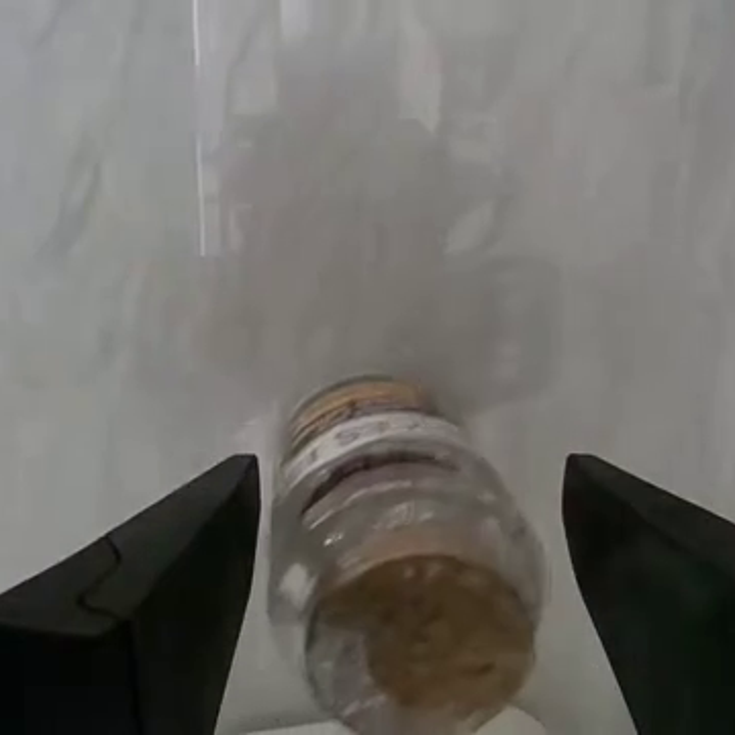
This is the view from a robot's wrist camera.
- fingertips—the cork-topped spice jar near <403, 562> distance? Answer in inches.
- Around 1.2 in
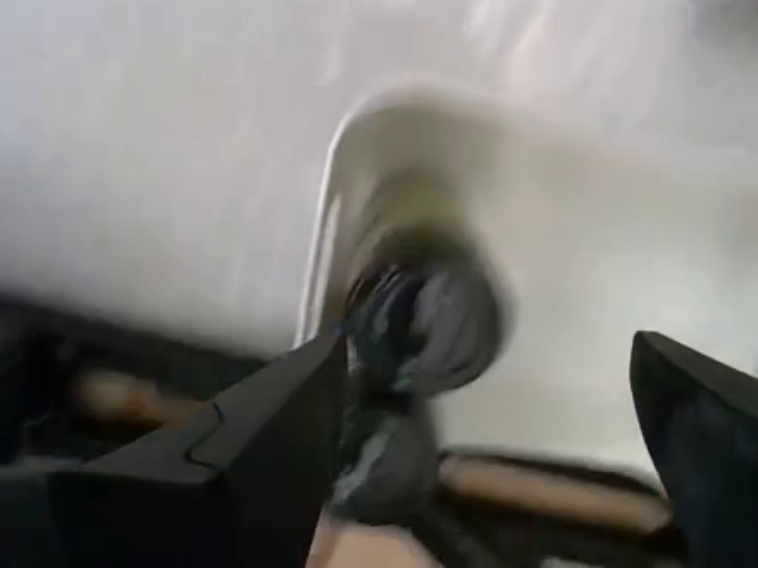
- fingertips—the dark-lidded jar near <424, 321> distance? Answer in inches.
- Around 3.6 in
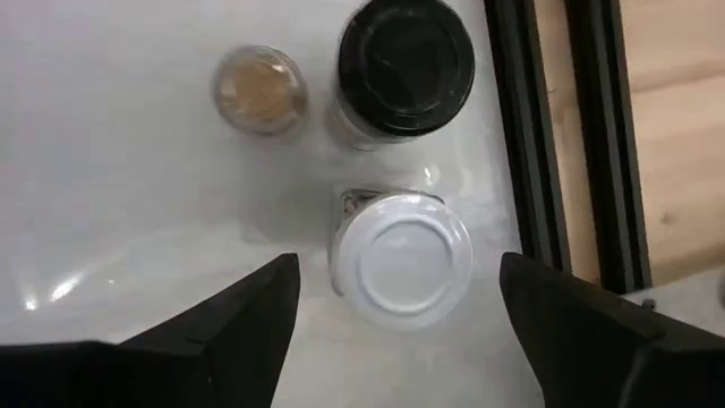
- fingertips—the jar near <404, 260> distance? Answer in inches.
- Around 0.3 in
